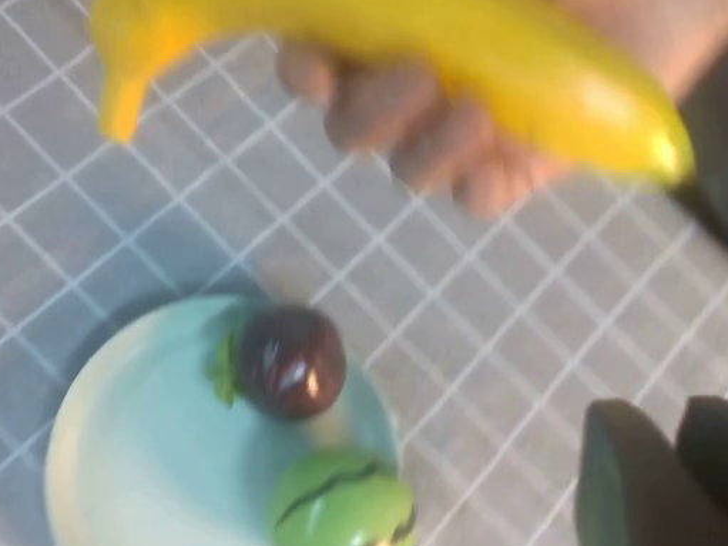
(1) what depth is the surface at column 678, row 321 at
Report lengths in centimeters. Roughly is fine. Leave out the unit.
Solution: 61
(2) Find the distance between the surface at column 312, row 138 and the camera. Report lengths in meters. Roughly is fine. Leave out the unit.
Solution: 0.55
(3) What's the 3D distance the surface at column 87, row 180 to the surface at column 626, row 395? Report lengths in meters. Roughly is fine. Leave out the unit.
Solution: 0.36
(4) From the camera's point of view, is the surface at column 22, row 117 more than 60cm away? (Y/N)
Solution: N.
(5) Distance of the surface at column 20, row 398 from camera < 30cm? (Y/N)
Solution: N.
